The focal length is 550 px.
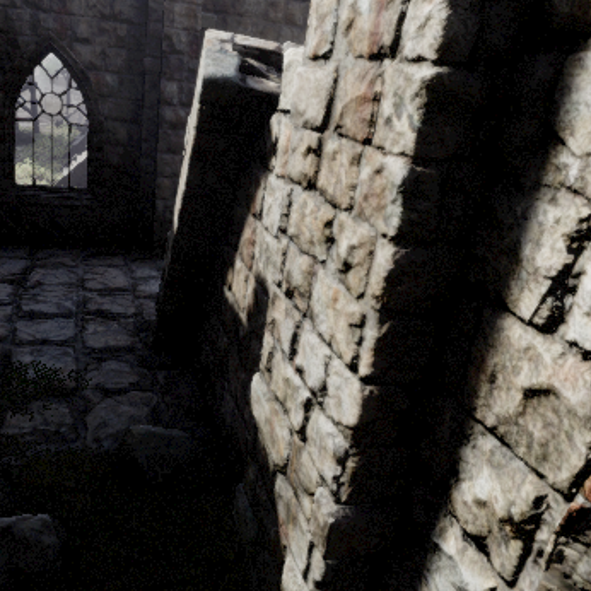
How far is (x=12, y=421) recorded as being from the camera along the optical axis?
5866mm

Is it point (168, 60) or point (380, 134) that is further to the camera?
point (168, 60)

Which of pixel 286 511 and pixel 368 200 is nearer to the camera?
pixel 368 200

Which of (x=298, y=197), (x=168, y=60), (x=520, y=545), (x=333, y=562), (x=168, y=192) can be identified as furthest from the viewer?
(x=168, y=192)

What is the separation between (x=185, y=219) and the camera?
5803mm

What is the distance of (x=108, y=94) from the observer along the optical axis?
35.4ft

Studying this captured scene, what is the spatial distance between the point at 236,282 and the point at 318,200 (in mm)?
2714

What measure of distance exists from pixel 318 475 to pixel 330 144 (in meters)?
1.69

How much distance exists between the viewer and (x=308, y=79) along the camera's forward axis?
2932 mm

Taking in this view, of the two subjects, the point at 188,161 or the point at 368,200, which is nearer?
the point at 368,200

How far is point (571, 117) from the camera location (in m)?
1.89

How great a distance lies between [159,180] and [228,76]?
691cm

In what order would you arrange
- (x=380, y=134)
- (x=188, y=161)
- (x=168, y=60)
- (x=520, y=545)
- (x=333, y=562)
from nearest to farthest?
(x=520, y=545) → (x=380, y=134) → (x=333, y=562) → (x=188, y=161) → (x=168, y=60)

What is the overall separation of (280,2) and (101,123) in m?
4.53

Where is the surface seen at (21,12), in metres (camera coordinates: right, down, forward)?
(-5.22, -5.36, 9.71)

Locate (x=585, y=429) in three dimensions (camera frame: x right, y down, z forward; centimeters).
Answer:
(90, 42, 185)

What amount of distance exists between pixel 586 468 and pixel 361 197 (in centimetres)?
132

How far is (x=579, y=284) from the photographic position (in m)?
1.86

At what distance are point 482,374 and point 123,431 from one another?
4793 mm

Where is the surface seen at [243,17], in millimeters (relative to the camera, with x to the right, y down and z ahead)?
(-1144, -5785, 11159)

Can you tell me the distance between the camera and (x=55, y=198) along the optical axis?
1120 cm

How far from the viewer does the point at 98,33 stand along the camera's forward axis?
10.3 metres

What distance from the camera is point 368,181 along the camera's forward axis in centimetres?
240
